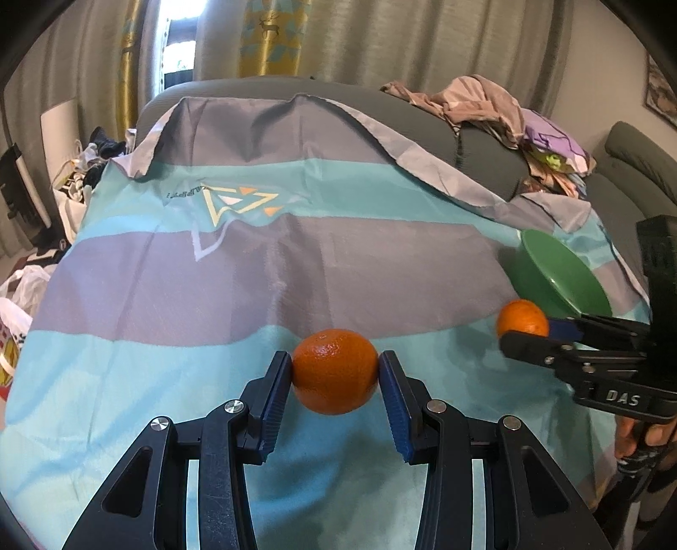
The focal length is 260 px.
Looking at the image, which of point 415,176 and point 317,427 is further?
point 415,176

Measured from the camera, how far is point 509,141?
515 mm

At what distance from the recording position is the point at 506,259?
353mm

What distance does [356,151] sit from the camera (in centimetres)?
48.3

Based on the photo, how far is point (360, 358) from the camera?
11.3 centimetres

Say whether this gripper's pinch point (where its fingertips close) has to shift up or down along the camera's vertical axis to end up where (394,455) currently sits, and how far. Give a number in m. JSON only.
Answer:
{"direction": "down", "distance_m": 0.071}

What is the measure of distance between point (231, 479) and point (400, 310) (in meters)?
0.238

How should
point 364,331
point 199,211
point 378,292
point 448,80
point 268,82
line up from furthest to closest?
point 448,80 > point 268,82 > point 199,211 > point 378,292 > point 364,331

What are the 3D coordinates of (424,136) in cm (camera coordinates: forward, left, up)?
(50.7, -20.1, 35.6)

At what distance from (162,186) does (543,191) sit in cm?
92.3

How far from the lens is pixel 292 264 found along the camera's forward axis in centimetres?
25.2

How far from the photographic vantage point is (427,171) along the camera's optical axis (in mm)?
491

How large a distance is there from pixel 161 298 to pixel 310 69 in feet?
3.084

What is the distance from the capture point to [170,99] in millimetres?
340

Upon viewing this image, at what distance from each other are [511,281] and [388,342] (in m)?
0.216

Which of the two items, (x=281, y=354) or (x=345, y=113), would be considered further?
(x=345, y=113)

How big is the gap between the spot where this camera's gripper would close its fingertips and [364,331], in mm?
113

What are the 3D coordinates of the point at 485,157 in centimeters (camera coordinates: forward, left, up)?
(54.5, -39.3, 35.2)

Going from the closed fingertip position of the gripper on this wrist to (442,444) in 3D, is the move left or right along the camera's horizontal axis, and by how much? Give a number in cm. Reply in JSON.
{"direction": "right", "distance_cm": 3.0}

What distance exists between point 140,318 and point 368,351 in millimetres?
218

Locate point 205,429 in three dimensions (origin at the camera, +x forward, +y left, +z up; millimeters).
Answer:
(63, 40, -42)

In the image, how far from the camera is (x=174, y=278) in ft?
0.782

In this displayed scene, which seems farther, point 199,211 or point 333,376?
point 199,211

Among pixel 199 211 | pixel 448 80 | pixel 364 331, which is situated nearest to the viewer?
pixel 364 331

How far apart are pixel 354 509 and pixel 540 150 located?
84.3cm

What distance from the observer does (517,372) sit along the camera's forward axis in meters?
0.216

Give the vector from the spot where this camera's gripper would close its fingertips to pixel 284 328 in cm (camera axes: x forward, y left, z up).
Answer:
(6.6, 4.0, 0.6)
